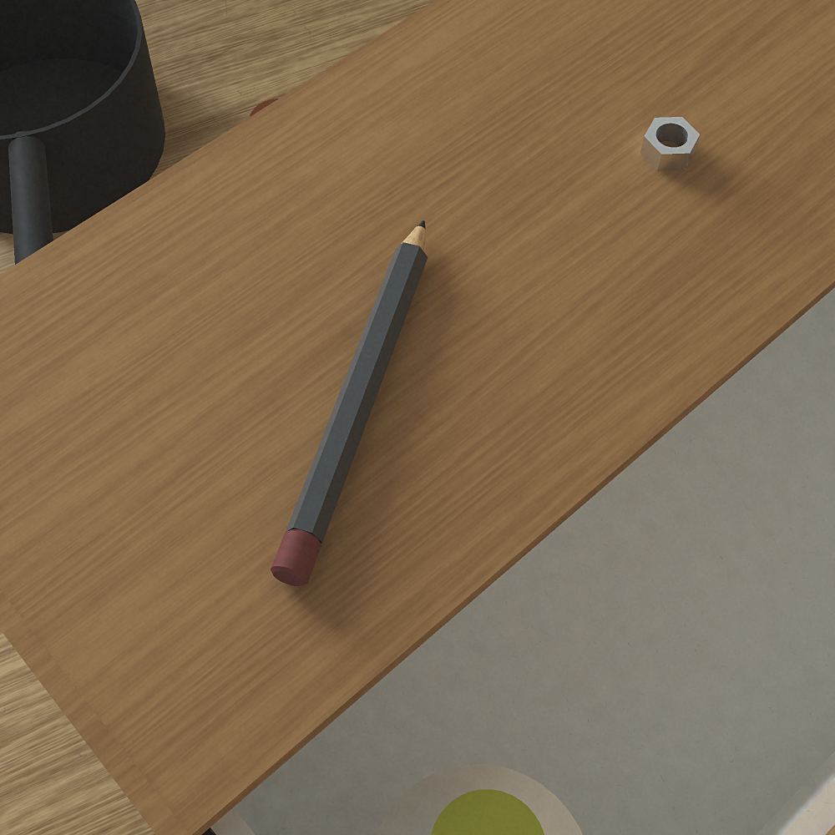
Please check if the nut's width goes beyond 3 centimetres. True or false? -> False
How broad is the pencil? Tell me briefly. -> Close to 1.0 centimetres.
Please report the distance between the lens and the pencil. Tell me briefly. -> It's 34.3 centimetres away.
